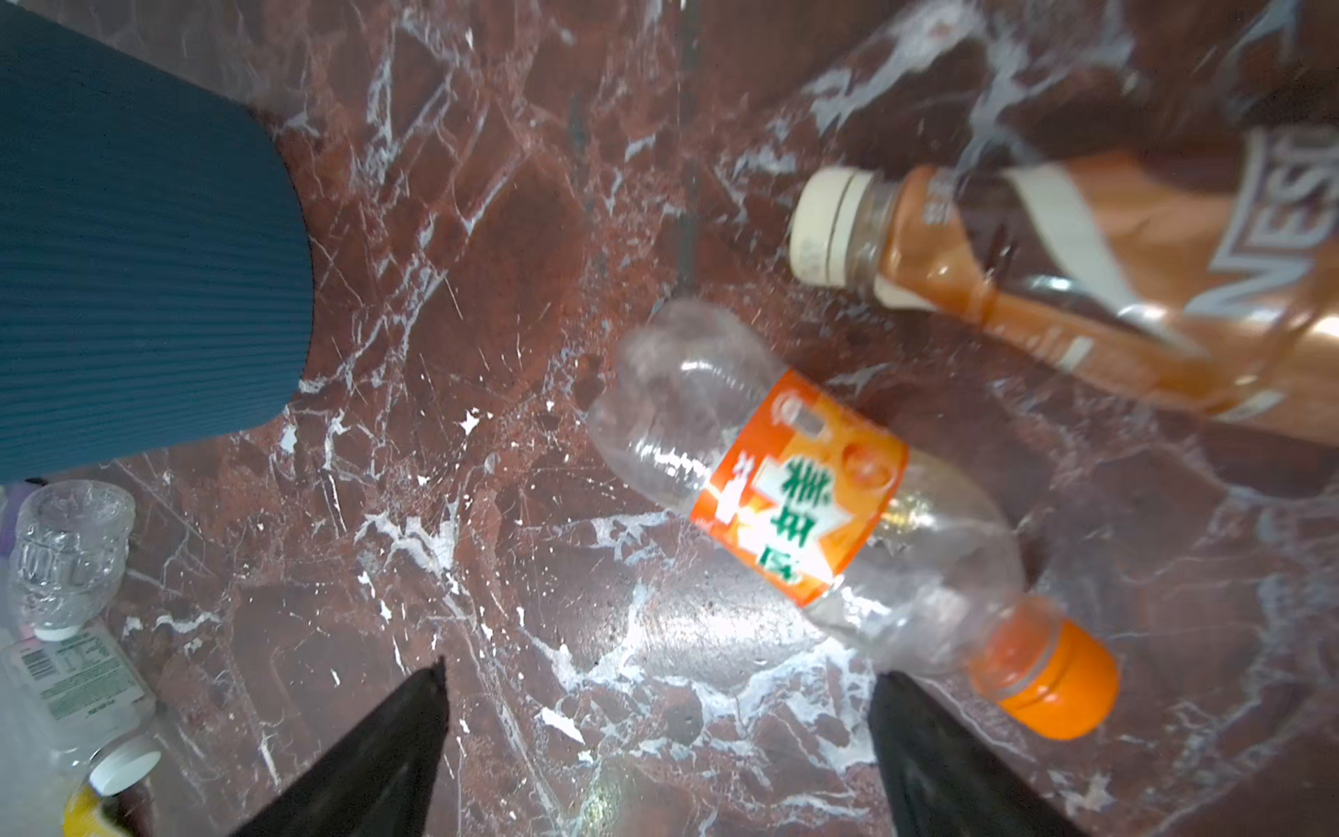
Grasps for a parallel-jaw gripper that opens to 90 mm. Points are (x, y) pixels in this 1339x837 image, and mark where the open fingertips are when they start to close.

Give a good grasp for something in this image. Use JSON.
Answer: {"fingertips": [[770, 590], [902, 389]]}

